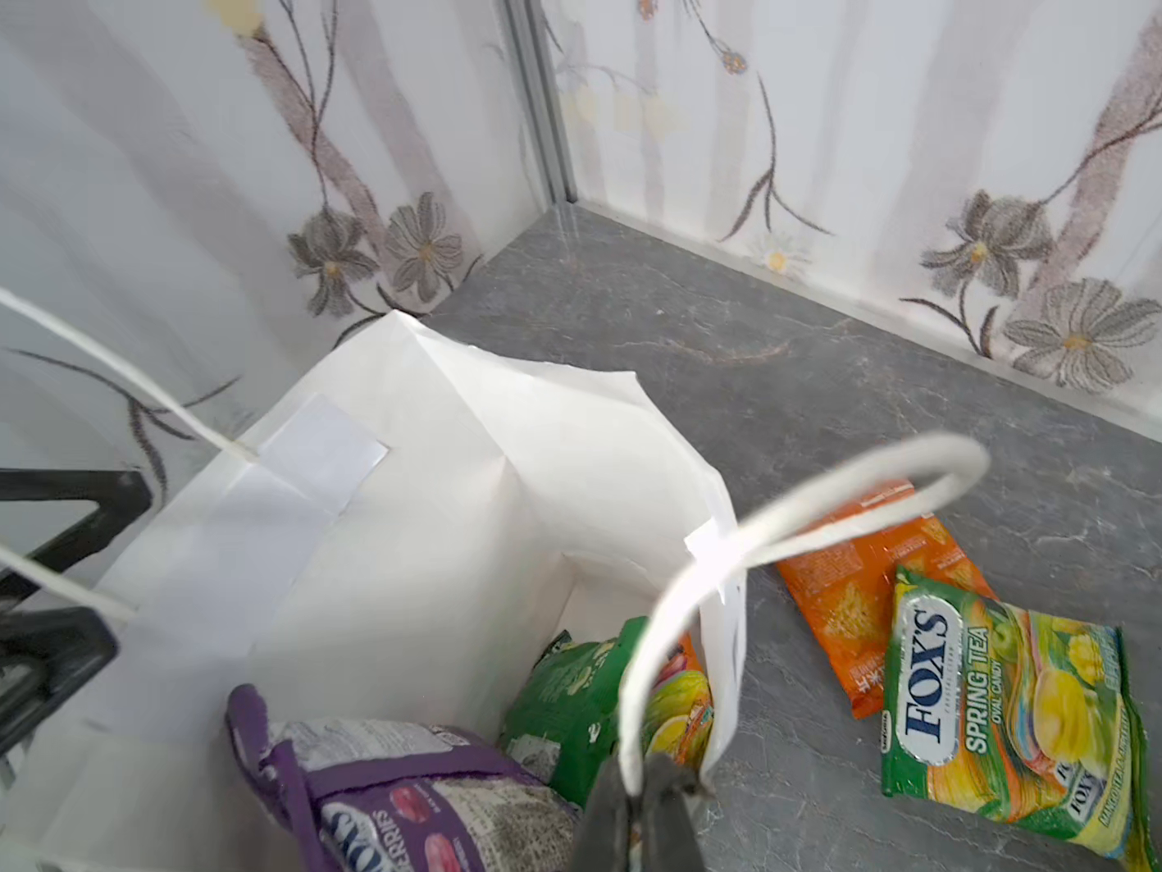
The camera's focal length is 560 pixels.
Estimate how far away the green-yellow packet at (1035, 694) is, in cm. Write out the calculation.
True span ≈ 12.5 cm
Opposite edges: (1000, 821), (1058, 617)
Apparent span = sqrt((1058 - 1000)^2 + (821 - 617)^2) = 212 px
Depth = focal length * true span / apparent span = 560 * 12.5 / 212 = 33.0 cm
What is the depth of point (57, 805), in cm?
14.7
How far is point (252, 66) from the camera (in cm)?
44.9
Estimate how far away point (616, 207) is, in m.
0.72
